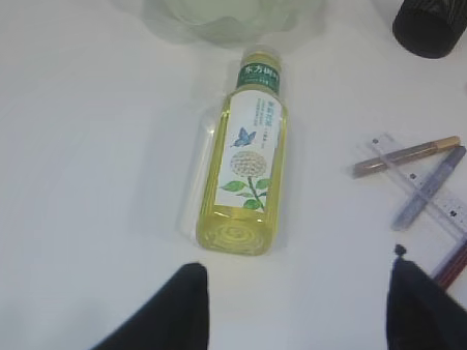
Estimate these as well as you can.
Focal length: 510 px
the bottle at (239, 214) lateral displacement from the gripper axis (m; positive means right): -0.040
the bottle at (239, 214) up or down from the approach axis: down
